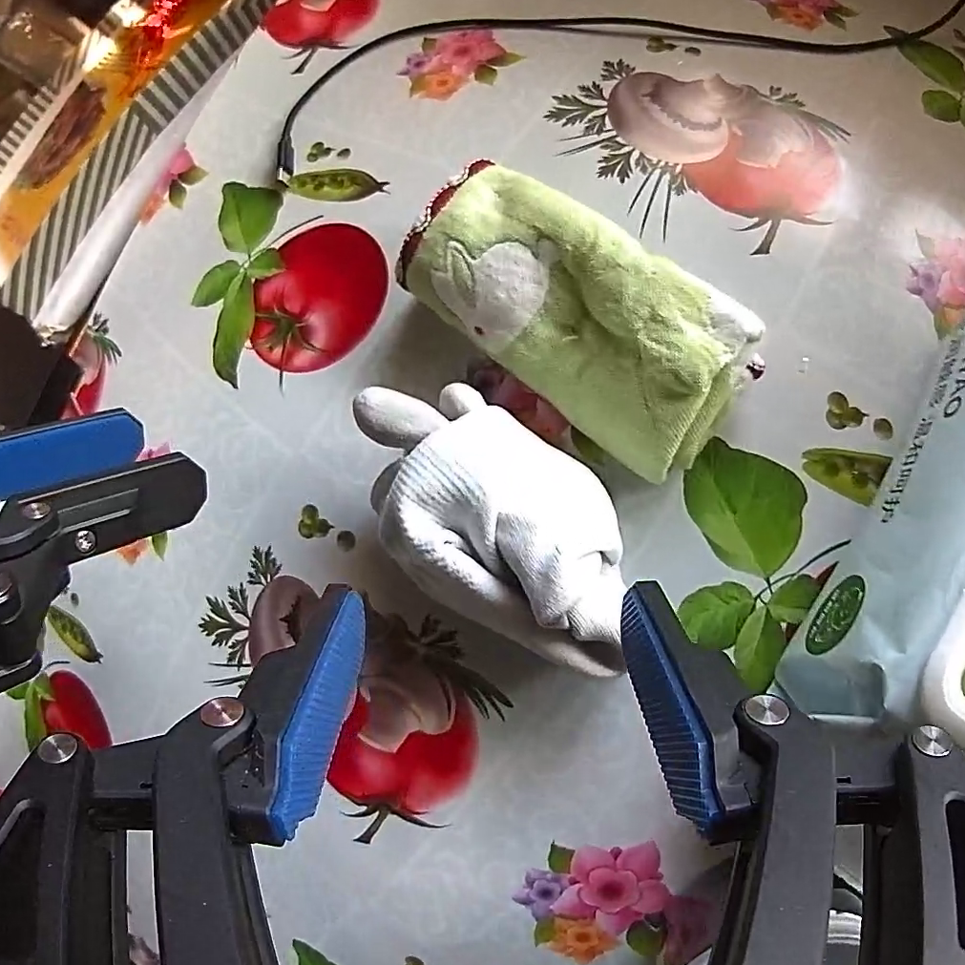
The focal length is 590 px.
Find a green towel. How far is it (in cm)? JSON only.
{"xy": [630, 345], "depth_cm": 15.4}
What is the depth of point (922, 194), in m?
0.173
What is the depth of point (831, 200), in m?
0.182
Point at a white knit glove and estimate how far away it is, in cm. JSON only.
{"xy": [502, 526], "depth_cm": 14.0}
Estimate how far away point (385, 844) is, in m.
0.174
